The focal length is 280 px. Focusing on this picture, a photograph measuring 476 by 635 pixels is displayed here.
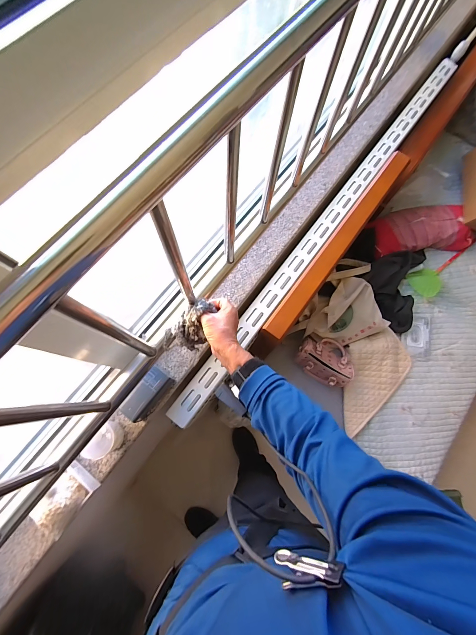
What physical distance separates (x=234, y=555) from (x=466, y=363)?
1.171 meters

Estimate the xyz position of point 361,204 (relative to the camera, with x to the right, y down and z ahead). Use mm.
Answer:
(378, -346, 846)

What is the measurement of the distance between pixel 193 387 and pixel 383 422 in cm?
74.8

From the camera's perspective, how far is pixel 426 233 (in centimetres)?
113.2

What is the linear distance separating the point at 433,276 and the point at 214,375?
102.4cm

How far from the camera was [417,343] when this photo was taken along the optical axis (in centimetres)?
108.0

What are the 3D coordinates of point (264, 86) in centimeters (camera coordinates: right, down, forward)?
(2.7, -24.0, 28.8)

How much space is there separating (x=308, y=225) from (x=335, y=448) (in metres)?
0.684

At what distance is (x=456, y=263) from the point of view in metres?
1.205

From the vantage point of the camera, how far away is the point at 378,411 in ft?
3.323

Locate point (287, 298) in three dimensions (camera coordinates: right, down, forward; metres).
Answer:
(0.131, -0.052, 0.740)

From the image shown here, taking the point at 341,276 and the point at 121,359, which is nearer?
the point at 121,359

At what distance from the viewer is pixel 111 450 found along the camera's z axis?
64.2cm

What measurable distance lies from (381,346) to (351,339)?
116 mm

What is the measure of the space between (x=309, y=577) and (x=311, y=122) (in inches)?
25.60

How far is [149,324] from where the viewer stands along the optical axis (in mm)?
677

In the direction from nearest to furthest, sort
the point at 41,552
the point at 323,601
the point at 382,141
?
the point at 323,601
the point at 41,552
the point at 382,141

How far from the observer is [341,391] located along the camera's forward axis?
3.317 feet

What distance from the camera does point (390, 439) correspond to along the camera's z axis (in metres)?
1.012

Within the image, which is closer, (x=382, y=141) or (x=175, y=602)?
(x=175, y=602)

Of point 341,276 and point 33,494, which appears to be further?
point 341,276

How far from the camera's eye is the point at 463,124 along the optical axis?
133.1 cm

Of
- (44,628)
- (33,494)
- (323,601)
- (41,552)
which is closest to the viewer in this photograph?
(323,601)
